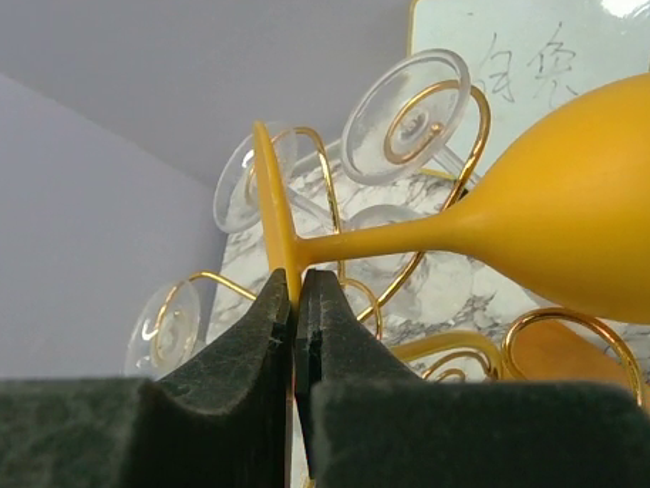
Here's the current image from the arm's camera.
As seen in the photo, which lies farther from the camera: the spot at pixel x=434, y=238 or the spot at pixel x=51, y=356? the spot at pixel x=51, y=356
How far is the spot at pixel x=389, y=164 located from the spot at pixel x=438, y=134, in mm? around 28mm
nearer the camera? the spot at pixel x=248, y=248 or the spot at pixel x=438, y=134 the spot at pixel x=438, y=134
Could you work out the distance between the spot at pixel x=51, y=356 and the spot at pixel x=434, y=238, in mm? around 764mm
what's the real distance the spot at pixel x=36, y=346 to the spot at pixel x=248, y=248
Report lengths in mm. around 345mm
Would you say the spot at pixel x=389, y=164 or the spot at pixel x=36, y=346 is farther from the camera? the spot at pixel x=36, y=346
